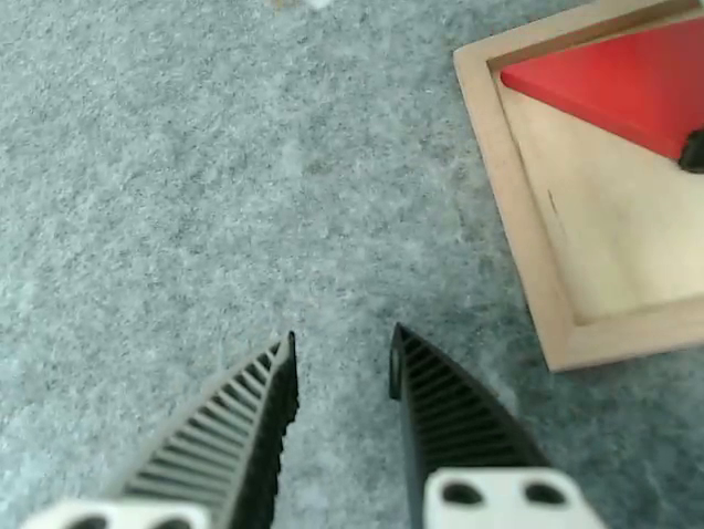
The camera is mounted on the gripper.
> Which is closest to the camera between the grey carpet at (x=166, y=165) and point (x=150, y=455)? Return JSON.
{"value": "point (x=150, y=455)"}
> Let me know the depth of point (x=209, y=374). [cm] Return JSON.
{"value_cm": 17.5}
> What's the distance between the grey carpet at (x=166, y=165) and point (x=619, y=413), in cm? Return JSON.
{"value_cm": 18.9}
